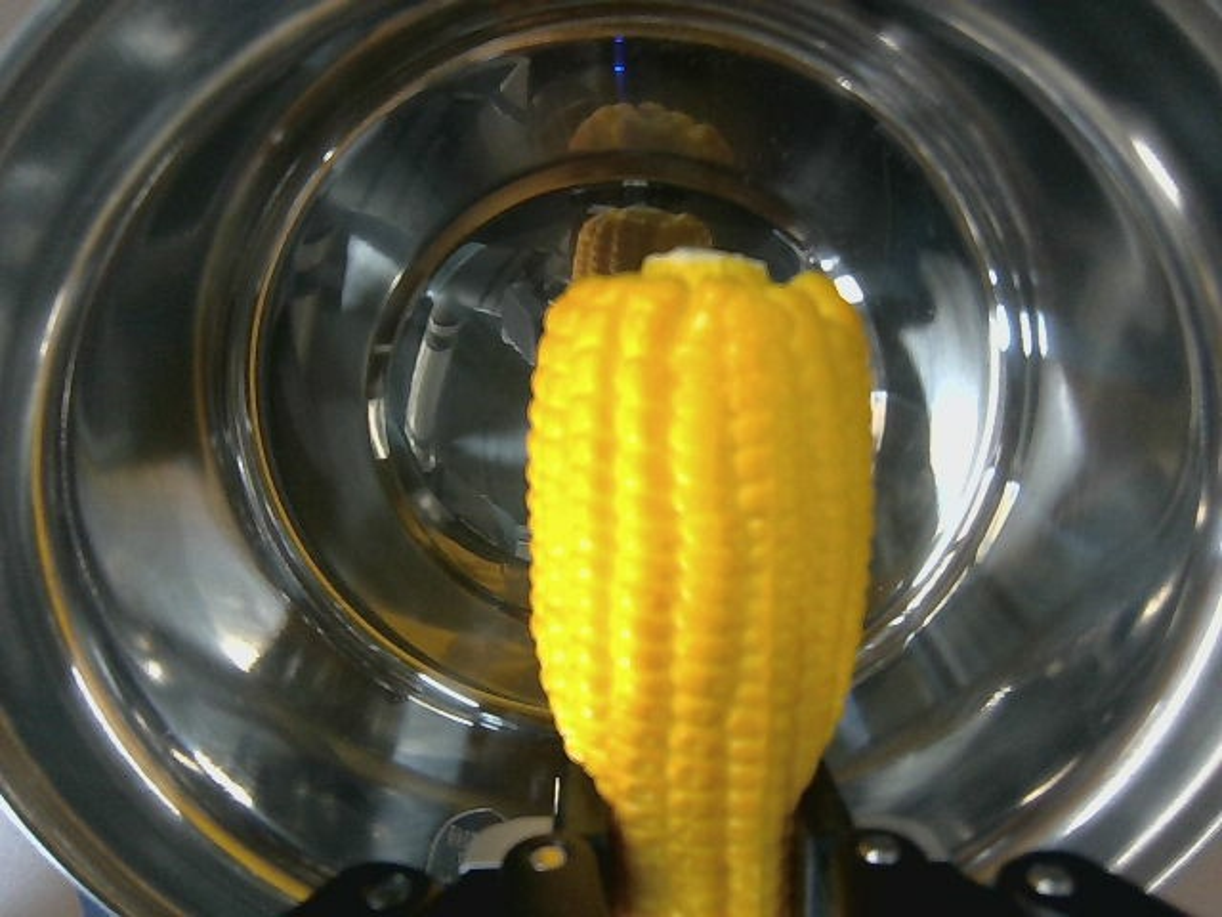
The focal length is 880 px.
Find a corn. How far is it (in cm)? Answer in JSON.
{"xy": [697, 472], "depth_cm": 10.7}
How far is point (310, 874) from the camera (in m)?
0.18
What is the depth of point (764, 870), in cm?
12.3
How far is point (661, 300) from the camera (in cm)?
11.0
